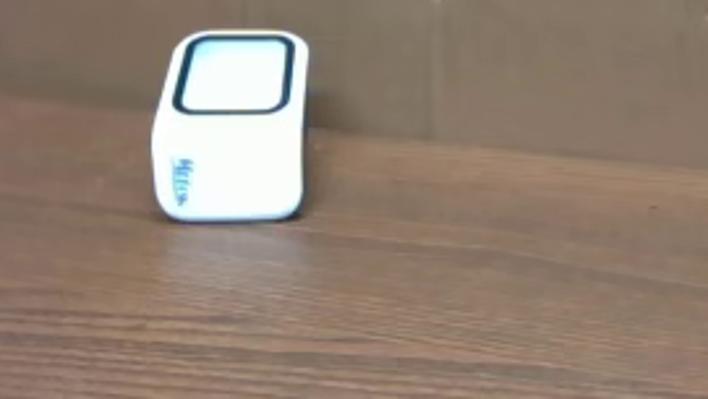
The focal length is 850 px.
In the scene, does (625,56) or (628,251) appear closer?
(628,251)

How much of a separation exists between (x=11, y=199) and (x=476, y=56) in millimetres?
328

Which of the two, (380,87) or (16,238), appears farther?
(380,87)

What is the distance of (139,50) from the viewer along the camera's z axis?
2.350ft

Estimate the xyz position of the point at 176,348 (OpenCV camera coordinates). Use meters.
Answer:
(-0.084, 0.072, 0.431)

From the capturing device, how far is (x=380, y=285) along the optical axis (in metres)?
0.473

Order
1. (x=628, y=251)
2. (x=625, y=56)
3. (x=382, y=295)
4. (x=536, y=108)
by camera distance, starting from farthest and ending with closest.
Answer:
(x=536, y=108), (x=625, y=56), (x=628, y=251), (x=382, y=295)

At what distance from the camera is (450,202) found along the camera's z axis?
0.558 m

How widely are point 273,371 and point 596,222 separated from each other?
0.763 feet

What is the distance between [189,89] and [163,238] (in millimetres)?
96

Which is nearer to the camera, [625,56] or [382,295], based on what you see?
[382,295]

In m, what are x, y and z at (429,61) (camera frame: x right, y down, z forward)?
(0.058, -0.103, 0.629)

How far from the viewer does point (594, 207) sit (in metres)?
0.543

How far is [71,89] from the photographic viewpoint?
2.486ft

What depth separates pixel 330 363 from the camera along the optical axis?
16.27 inches

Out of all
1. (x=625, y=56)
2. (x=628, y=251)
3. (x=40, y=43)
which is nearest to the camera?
(x=628, y=251)

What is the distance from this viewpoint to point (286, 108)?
0.536 m

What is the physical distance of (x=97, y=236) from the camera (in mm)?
535

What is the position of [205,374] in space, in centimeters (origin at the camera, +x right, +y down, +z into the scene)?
(-6.7, 8.1, 41.0)

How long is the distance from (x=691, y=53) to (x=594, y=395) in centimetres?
28.9

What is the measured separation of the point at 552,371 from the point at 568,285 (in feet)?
0.259

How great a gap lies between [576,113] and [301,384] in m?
0.315

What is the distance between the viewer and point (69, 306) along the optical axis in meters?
0.466
